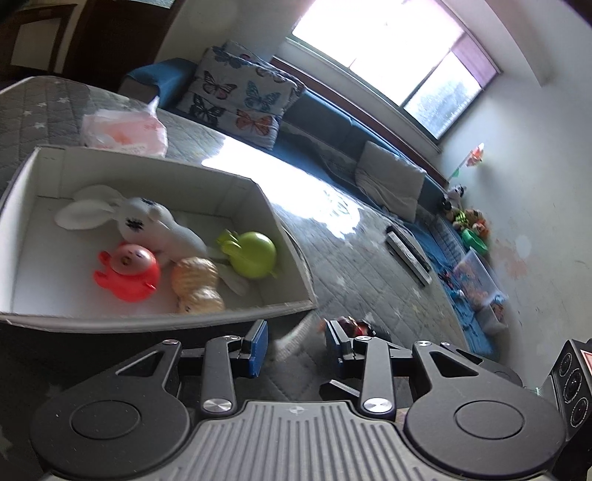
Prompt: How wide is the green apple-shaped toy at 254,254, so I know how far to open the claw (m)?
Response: About 0.054 meters.

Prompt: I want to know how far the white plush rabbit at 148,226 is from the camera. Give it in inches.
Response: About 8.8 inches from the camera.

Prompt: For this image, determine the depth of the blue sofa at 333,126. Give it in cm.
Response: Looks like 178.3 centimeters.

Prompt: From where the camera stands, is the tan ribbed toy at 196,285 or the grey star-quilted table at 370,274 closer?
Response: The tan ribbed toy is in front.

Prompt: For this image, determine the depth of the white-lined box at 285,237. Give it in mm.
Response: 294 millimeters, roughly.

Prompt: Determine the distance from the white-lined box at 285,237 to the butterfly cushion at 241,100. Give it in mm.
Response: About 1382 millimeters apart.

